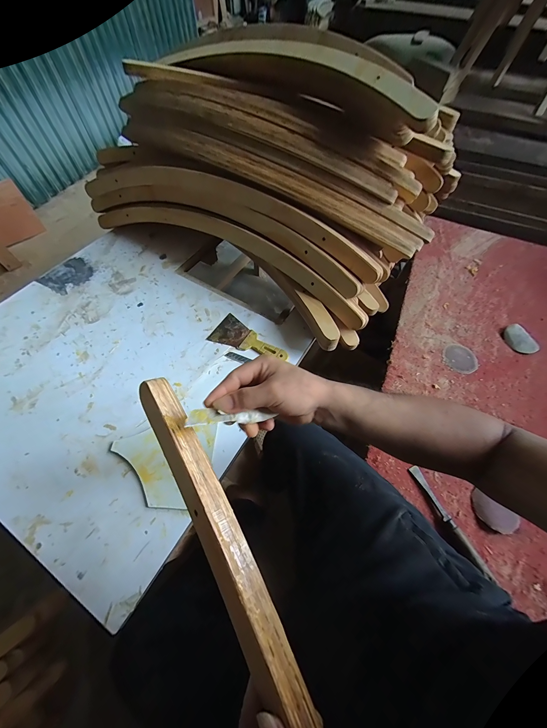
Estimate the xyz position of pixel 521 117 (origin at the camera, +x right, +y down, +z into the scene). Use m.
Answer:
(1.367, -1.362, 1.476)

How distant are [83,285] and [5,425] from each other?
408mm

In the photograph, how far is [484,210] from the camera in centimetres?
159.7

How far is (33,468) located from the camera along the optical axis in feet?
1.691

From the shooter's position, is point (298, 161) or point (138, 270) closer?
point (298, 161)

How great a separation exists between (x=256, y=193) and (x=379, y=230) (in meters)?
0.292

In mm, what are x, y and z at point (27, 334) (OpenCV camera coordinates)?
(-611, -73, 664)

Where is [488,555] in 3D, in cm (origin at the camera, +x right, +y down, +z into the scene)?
(43.1, 38.6, 53.7)

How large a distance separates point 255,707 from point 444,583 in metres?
0.293

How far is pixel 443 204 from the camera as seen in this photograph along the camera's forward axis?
1.624m

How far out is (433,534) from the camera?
0.417 meters

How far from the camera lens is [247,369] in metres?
0.298

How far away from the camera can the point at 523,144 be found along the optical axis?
139.9cm

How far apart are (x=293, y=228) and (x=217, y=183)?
203mm

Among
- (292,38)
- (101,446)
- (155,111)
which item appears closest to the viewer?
(101,446)

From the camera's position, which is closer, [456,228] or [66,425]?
[66,425]

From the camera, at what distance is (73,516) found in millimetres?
475

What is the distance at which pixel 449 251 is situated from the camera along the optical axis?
1003 mm

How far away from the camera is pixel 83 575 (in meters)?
0.437

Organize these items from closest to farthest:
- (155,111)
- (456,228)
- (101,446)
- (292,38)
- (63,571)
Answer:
(63,571), (101,446), (292,38), (155,111), (456,228)

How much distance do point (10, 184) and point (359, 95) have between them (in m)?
2.528

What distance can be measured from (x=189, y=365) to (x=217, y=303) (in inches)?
7.93

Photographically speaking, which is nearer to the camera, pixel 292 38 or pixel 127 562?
pixel 127 562
